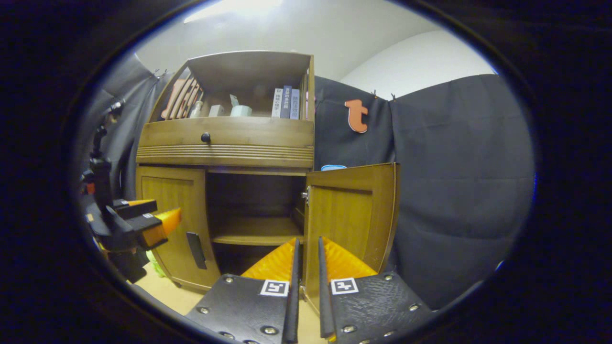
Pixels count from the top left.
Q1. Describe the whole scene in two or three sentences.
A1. A wooden cabinet with both lower doors open stands in front of black curtains, with books and small items on its open upper shelf. A gripper with orange and black fingers reaches in from the bottom of the view, and another robot arm with orange fingertips is at the left. An orange letter t is on the dark fabric to the right of the cabinet.

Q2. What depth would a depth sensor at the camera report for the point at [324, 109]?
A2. 82.9 cm.

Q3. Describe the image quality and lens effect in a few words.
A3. Wide fisheye view with dark, rounded edges; slightly soft but readable.

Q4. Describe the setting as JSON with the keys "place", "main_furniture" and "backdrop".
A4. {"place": "indoors", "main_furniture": "wooden cabinet", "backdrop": "black curtains"}

